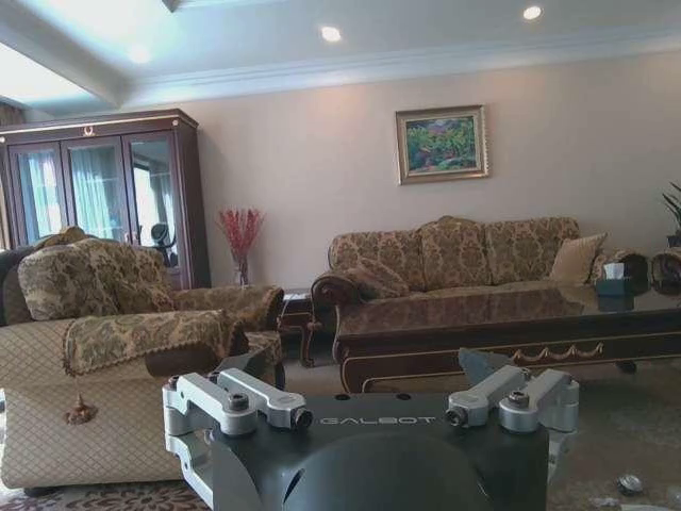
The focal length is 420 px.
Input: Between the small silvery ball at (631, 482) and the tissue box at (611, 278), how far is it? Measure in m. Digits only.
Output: 1.02
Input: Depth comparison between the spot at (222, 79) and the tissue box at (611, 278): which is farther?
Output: spot at (222, 79)
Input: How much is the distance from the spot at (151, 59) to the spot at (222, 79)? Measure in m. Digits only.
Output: 0.60
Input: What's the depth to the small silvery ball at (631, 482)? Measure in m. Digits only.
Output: 1.33
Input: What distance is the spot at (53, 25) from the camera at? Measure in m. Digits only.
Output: 2.84
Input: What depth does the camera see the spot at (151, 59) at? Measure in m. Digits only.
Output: 3.43
